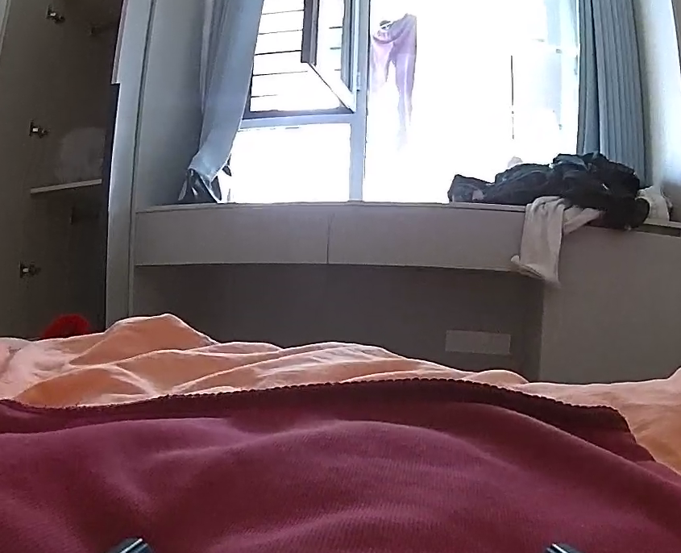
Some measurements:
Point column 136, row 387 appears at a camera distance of 0.53 meters.
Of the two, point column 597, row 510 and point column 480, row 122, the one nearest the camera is point column 597, row 510.
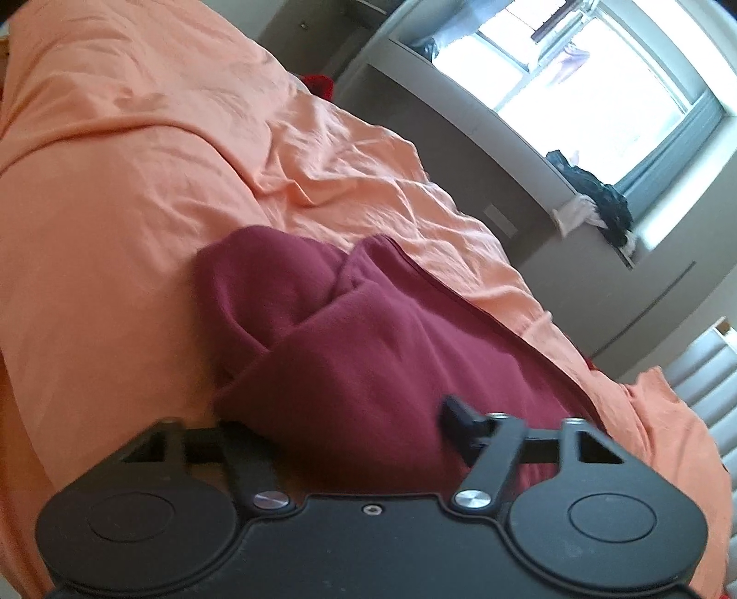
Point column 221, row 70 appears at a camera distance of 0.43 meters.
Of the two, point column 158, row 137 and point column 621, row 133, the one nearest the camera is point column 158, row 137.
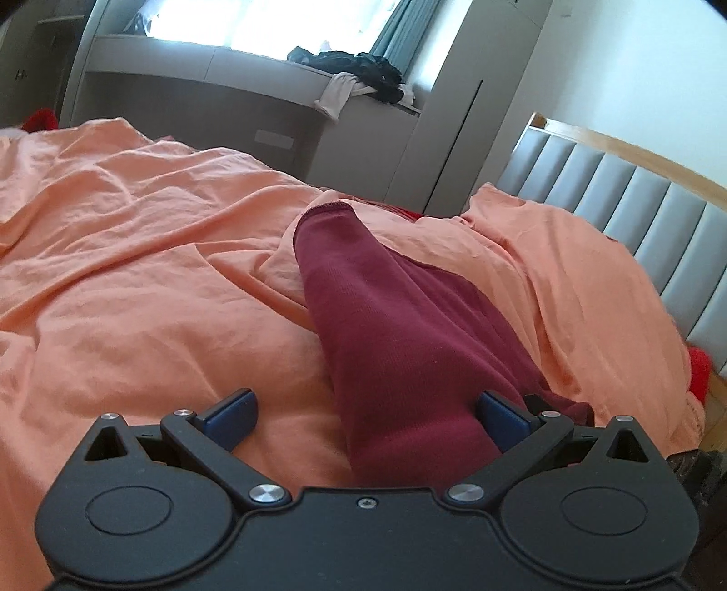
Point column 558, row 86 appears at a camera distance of 1.41 meters.
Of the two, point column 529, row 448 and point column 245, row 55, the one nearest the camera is point column 529, row 448.
